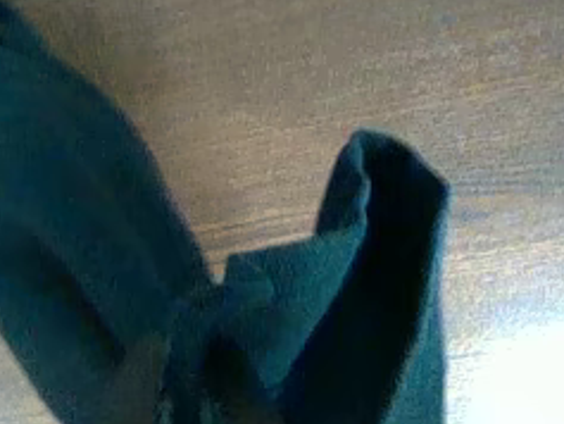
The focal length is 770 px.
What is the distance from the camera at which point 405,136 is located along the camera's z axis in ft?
1.47

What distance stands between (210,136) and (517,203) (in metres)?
0.17

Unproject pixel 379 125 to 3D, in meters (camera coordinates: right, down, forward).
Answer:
(0.054, -0.050, 0.447)

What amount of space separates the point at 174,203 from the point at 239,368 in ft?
1.23

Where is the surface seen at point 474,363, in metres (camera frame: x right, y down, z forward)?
(0.105, 0.083, 0.452)

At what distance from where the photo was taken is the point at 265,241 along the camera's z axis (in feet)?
1.48

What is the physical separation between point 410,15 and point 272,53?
3.16 inches

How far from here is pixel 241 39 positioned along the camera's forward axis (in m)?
0.45

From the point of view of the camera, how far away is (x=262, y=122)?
17.72 inches

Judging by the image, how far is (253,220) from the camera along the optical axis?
1.487 ft

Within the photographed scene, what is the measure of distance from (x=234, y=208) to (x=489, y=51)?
0.17 meters

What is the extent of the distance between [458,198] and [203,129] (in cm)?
14.9

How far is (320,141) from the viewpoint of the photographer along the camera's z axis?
0.45 m

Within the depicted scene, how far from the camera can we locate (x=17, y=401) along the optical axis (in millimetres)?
468

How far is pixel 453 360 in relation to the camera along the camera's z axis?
0.45 metres

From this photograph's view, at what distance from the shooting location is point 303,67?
44.7 cm

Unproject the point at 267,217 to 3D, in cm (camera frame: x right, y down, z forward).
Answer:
(-1.0, 0.3, 45.3)
